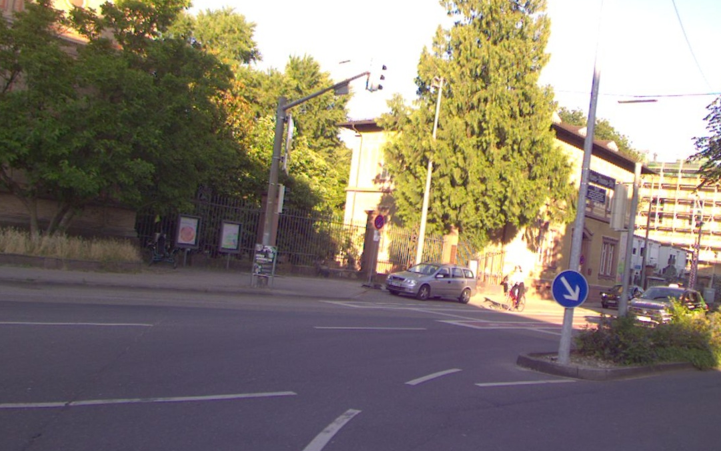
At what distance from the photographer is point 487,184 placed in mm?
33449

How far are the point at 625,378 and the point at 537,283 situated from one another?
30.3m

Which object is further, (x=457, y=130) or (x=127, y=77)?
(x=457, y=130)

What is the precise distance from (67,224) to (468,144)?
1855cm

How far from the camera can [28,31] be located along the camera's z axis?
17.8 metres

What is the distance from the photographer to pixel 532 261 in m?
39.1

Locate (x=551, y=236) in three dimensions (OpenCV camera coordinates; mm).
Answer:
(12325, 653, 41049)

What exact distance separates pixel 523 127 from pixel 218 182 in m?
15.5

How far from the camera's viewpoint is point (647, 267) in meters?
52.5

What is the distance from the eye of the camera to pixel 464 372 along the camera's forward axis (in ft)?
29.7

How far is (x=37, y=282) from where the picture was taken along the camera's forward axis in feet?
50.9

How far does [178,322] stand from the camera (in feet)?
36.4

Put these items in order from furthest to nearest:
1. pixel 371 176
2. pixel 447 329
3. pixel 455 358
pixel 371 176 > pixel 447 329 > pixel 455 358

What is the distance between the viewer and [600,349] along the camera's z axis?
11.2 metres

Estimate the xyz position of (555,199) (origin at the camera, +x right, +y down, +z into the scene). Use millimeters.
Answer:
(10217, -1309, 33431)

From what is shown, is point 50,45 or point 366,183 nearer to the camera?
point 50,45

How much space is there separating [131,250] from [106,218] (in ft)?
10.5

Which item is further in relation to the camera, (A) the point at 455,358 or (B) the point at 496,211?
(B) the point at 496,211

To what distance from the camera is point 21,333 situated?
330 inches

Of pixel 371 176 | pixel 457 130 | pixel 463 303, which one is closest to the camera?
pixel 463 303

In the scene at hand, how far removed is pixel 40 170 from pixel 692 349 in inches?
620

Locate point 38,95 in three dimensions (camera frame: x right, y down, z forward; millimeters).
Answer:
(-7935, -3107, 17869)

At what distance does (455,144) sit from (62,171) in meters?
18.9
